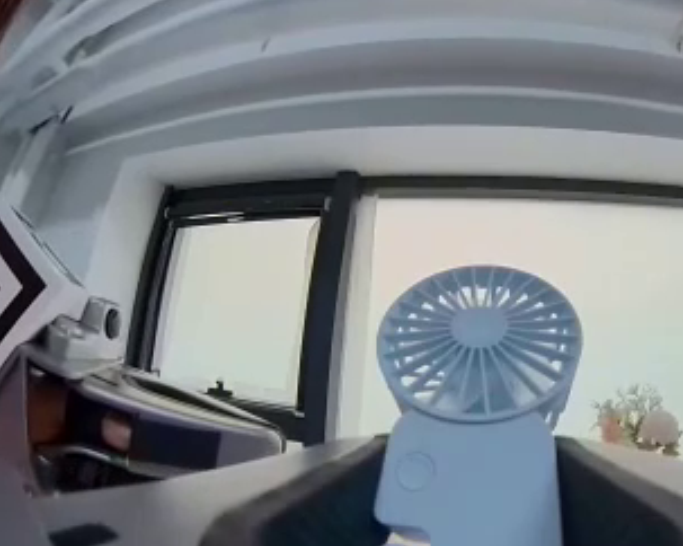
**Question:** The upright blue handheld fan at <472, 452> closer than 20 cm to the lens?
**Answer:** Yes.

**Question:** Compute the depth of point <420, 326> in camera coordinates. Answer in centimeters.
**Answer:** Point <420, 326> sits about 10.9 cm away.

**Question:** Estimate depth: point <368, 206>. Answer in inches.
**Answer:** Looks like 51.6 in.

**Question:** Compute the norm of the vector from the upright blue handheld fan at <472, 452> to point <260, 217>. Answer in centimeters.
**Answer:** My estimate is 146.3 cm.

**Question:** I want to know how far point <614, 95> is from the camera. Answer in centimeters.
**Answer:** That's 76.0 cm.

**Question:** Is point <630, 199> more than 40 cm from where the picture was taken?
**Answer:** Yes.

